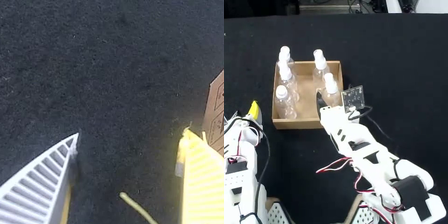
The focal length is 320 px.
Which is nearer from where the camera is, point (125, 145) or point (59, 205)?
point (59, 205)

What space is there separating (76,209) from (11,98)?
7.5 centimetres

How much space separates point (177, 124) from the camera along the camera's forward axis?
21.8 cm

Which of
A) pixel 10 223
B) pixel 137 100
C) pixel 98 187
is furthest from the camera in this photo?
pixel 137 100

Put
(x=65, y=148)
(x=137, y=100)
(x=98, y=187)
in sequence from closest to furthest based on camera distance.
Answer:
1. (x=65, y=148)
2. (x=98, y=187)
3. (x=137, y=100)

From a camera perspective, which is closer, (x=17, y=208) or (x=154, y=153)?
(x=17, y=208)

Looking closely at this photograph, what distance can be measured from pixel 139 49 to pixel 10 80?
101 mm

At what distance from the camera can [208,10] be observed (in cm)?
30.0

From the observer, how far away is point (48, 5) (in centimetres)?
24.2

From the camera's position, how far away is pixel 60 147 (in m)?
0.122

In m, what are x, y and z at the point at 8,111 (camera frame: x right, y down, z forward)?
(-0.060, 0.000, 0.187)

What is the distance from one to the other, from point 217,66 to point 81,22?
11.7 cm

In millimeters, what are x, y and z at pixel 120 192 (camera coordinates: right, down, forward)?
(5, 45, 182)

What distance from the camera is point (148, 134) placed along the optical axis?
8.16 inches

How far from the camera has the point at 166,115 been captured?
0.219m

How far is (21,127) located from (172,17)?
0.556 feet

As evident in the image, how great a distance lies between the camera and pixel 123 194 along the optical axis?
0.594ft

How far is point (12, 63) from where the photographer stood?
0.205 metres

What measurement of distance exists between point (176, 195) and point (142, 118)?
0.053m

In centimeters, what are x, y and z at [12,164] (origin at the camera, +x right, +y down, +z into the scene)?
(-5.3, 2.8, 17.2)

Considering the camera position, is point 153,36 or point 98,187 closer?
point 98,187

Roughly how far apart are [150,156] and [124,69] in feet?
0.222

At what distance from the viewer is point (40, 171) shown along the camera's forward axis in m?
0.107
